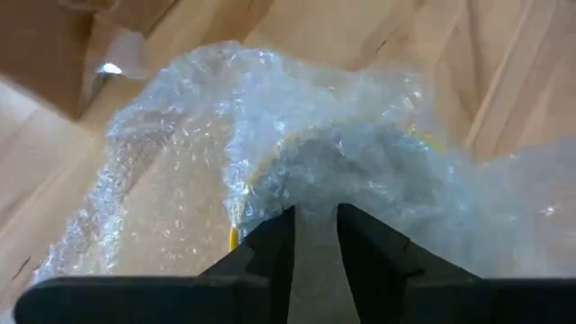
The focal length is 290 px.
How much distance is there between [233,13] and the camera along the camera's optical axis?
23.0 centimetres

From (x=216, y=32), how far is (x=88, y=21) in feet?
0.274

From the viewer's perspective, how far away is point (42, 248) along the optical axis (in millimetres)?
181

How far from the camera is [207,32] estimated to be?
224 mm

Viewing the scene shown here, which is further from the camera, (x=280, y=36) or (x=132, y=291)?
(x=280, y=36)

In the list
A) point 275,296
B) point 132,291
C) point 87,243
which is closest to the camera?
point 132,291

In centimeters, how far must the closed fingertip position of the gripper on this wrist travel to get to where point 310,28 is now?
17.8

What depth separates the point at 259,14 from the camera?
23.1 cm

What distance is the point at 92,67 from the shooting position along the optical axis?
0.190 metres

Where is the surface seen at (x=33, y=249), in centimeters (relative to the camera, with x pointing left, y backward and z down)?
(16.1, -18.1, 5.3)

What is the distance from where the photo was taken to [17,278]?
0.177 metres

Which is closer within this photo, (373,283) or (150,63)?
(373,283)

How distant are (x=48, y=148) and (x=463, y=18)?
0.330 metres

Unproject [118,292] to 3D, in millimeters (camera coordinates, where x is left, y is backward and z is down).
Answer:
(21, -35, 15)

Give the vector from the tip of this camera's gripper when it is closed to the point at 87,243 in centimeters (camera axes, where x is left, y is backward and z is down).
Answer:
(13.8, -7.2, 3.0)

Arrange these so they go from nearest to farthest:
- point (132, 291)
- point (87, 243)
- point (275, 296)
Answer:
1. point (132, 291)
2. point (275, 296)
3. point (87, 243)

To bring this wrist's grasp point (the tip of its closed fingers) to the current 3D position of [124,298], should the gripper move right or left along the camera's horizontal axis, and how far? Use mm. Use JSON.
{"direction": "left", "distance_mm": 30}

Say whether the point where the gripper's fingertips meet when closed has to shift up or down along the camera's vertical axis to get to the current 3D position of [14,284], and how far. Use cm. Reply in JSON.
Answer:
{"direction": "down", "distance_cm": 5.4}

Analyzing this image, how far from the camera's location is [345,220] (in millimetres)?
94

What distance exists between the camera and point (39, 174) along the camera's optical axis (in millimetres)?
191

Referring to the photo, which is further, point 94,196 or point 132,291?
point 94,196

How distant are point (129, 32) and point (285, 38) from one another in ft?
0.369

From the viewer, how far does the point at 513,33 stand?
23.2cm

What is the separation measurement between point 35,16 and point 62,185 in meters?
0.101

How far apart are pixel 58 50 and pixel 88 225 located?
0.107 metres

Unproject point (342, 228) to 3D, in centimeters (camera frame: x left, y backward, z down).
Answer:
(-1.7, -9.8, 2.1)

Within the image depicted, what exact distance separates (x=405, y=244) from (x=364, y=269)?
0.014 meters
